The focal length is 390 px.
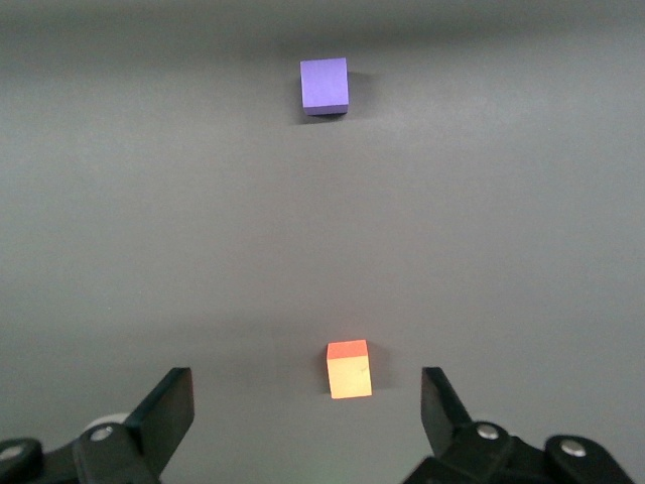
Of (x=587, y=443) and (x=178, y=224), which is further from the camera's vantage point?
(x=178, y=224)

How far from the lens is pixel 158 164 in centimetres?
59.7

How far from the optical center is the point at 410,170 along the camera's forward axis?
0.585 m

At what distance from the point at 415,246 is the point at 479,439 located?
510 millimetres

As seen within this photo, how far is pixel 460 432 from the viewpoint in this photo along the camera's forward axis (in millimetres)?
112

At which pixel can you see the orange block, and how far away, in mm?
(349, 369), 571 mm

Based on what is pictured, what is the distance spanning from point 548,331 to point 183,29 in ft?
2.367

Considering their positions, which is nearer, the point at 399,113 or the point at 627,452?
the point at 399,113

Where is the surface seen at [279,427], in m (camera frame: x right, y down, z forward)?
(-0.076, 0.307, 0.649)

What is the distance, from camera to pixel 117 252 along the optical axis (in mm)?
618

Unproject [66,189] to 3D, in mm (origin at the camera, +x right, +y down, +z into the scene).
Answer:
(-407, -86, 608)

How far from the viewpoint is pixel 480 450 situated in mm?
97

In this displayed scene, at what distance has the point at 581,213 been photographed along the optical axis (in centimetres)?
58.3

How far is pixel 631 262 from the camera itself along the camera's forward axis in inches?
23.24

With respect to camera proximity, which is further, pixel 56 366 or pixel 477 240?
pixel 56 366

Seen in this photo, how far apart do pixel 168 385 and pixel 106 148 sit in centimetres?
57.5

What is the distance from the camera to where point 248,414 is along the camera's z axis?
64.8cm

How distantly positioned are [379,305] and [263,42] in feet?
1.413

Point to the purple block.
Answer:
(325, 85)
